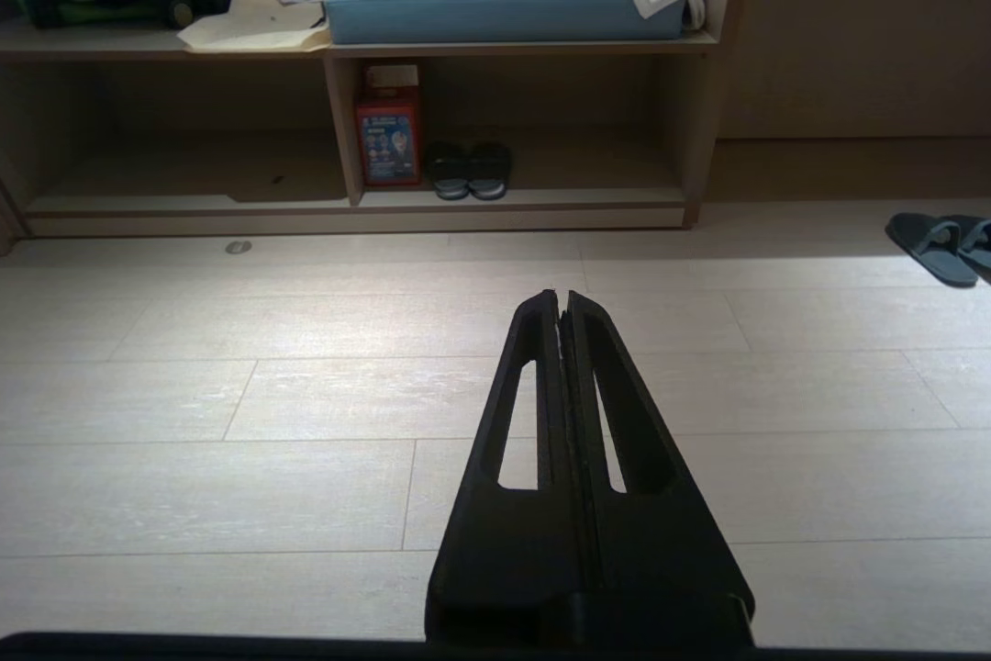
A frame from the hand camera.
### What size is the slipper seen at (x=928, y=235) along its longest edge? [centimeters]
23 centimeters

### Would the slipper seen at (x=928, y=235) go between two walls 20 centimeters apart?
yes

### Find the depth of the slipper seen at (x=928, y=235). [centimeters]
134 centimeters

